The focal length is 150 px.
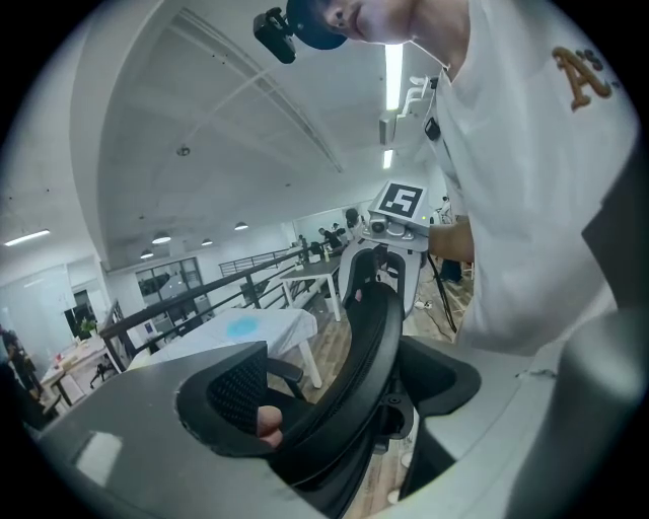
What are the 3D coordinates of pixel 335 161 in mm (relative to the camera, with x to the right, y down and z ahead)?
(262, -3114, 4315)

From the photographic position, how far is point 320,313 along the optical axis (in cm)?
261.4

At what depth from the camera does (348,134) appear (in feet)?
10.097

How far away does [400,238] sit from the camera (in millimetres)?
191

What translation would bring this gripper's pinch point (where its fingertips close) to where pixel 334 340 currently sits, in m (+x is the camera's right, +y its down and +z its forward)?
(0.087, 0.967, 1.731)

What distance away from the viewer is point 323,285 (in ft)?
12.791

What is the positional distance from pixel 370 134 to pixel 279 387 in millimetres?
5075

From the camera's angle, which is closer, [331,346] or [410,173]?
[331,346]

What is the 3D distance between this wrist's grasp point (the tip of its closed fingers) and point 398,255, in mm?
132

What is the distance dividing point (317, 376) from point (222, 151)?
174.47 inches

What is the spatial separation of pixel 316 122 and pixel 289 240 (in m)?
4.412

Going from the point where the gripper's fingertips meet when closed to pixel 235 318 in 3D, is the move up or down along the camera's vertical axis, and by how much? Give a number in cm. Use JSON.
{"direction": "down", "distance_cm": 41.8}

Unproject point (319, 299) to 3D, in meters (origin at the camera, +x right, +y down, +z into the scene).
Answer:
(-0.145, 0.828, 3.211)

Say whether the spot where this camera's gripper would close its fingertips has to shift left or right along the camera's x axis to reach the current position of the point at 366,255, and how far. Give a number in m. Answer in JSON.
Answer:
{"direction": "right", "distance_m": 0.047}

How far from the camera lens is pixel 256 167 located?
3782mm

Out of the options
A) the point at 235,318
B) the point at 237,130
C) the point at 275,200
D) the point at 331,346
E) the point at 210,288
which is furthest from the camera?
the point at 275,200

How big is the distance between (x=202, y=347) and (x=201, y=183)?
4.860 metres

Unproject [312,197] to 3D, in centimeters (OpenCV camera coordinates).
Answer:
(-53.8, -247.1, 566.8)

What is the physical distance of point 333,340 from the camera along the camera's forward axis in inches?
72.65

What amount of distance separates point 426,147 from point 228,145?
505.7 centimetres

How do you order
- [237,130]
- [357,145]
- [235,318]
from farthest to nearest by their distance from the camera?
[357,145], [237,130], [235,318]

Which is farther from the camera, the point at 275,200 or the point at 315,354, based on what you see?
the point at 275,200

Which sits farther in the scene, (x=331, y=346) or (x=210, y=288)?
(x=331, y=346)

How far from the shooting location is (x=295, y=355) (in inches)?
66.64

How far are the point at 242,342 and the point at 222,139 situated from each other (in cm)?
371.4

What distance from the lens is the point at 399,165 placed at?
4.645m

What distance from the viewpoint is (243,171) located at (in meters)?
3.760
